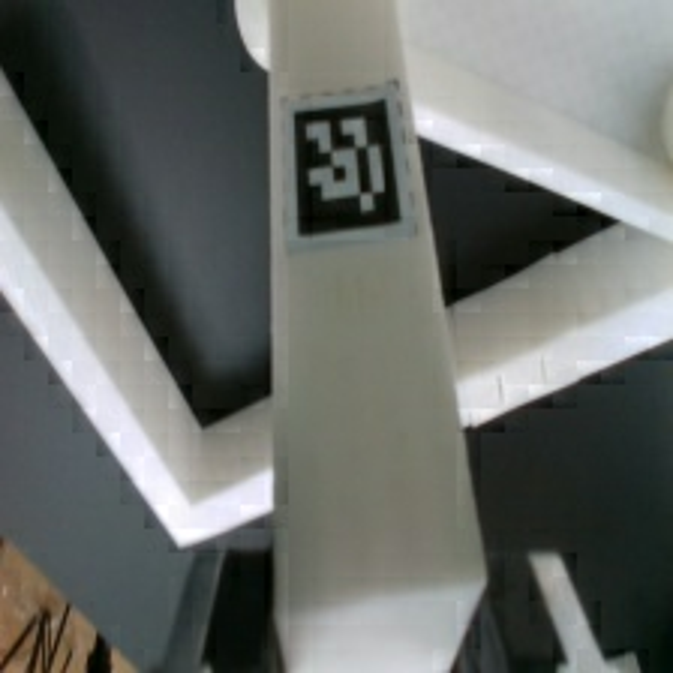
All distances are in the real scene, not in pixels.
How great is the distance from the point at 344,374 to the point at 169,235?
0.174 metres

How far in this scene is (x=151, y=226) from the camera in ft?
0.734

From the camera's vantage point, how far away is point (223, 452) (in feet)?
0.895

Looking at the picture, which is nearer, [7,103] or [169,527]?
[7,103]

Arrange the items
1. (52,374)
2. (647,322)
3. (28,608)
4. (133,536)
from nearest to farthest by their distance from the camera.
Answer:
(647,322), (52,374), (133,536), (28,608)

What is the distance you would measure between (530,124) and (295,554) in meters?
0.159

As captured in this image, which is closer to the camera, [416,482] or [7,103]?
[416,482]

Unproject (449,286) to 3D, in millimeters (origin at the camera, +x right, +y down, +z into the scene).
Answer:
(55, -13, 243)

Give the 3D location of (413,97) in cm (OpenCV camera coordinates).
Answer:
(2.6, -4.7, 17.0)

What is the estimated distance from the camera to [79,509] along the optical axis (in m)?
0.317

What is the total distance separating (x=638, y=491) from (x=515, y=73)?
21.9 centimetres

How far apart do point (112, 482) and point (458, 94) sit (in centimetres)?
25.0

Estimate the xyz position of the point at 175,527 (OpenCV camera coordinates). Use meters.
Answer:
(-0.094, 0.063, 0.271)

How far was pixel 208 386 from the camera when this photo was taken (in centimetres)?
26.9

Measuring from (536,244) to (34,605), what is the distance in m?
2.169

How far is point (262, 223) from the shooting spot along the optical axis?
0.737 ft

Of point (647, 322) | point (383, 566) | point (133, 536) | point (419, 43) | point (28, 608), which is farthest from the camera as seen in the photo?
point (28, 608)

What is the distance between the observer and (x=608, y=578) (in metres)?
0.370

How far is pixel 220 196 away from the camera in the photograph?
21.8 centimetres

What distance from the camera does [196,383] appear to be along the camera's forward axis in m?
0.268

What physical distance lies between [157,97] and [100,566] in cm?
23.4

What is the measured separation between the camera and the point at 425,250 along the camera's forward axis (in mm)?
82

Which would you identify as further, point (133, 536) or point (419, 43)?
point (133, 536)
